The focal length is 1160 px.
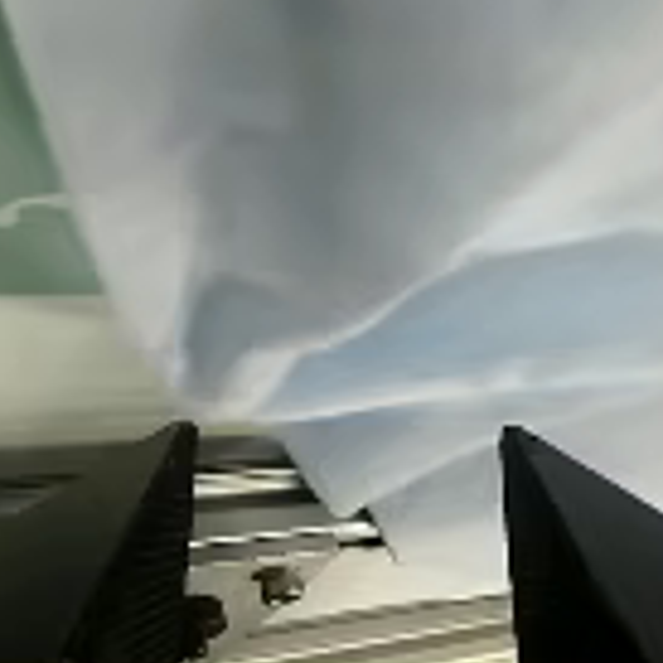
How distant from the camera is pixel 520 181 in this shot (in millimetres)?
178

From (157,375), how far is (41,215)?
0.175 ft

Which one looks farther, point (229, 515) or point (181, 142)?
point (229, 515)

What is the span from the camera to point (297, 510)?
264 mm

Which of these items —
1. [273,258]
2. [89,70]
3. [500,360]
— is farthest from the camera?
[500,360]

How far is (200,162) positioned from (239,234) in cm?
2.0

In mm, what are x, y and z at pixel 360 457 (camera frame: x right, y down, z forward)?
(6, 26, 240)

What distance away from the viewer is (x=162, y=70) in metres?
0.135

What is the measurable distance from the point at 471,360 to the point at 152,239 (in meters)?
0.077

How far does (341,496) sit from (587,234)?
0.085m

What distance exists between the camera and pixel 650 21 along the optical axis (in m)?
0.152

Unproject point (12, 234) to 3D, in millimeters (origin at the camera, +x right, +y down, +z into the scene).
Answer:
(-42, -13, 155)

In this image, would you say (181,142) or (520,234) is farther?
(520,234)

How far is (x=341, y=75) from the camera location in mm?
144

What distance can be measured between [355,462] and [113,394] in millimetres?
61

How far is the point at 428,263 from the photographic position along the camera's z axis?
0.622 ft

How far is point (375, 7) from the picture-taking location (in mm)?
136

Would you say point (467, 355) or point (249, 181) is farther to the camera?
point (467, 355)

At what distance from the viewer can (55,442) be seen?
0.693 feet

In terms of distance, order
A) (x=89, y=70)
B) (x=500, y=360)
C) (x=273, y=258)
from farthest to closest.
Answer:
1. (x=500, y=360)
2. (x=273, y=258)
3. (x=89, y=70)

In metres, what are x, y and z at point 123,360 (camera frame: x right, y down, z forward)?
(-0.034, 0.005, 0.192)

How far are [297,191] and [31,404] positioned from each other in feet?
0.209

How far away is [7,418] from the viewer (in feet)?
0.651
